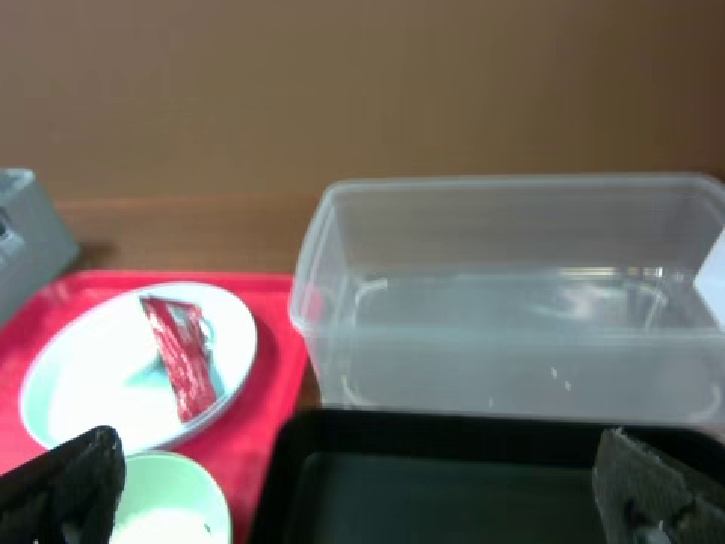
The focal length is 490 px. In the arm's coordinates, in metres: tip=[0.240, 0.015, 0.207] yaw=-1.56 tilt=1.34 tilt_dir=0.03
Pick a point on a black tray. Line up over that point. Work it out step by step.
Black tray: pixel (384, 476)
Where the gripper would land: below the picture
Offset right in the picture ≈ 0.000 m
Offset up in the picture ≈ 0.115 m
Picture right, in the arm's axes = (cos(yaw), sin(yaw)) = (cos(-1.56), sin(-1.56)) = (0.011, -1.000)
Picture up, in the arm's axes = (-sin(yaw), cos(yaw)) = (1.000, 0.011)
Move = offset right · picture right + offset up · picture up = 0.000 · (0.011, -1.000) + 0.115 · (1.000, 0.011) = (0.115, 0.001) m
Target = tip + move = (0.240, 0.015) + (0.115, 0.001) = (0.355, 0.016) m
Distance to move = √(0.115² + 0.001²) = 0.115 m
Lined up before moving (within 0.02 m)? 0.115 ≥ 0.02, so no
